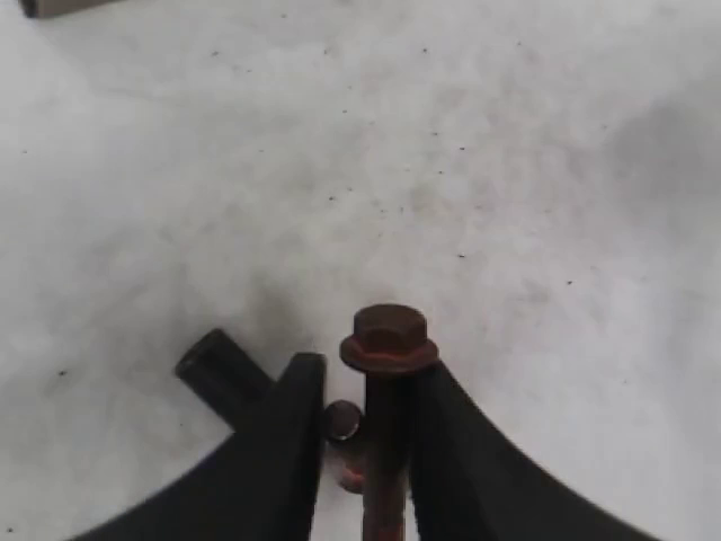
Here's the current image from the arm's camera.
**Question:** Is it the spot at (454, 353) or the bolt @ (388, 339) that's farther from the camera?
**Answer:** the spot at (454, 353)

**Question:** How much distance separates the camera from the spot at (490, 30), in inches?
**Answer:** 9.3 in

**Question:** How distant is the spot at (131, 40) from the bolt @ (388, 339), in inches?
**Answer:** 5.1 in

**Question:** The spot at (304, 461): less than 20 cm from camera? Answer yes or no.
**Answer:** yes

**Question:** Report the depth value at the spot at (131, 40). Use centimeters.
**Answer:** 17.2 cm

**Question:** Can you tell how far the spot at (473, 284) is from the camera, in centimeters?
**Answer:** 21.3 cm

